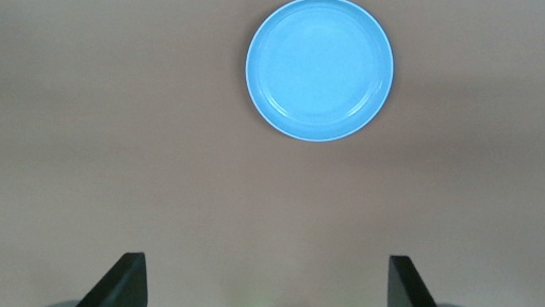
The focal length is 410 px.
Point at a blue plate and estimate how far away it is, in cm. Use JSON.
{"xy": [320, 57], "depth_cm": 56.3}
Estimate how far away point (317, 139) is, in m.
0.586
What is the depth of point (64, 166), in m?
0.610
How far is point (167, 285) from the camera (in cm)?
67.8
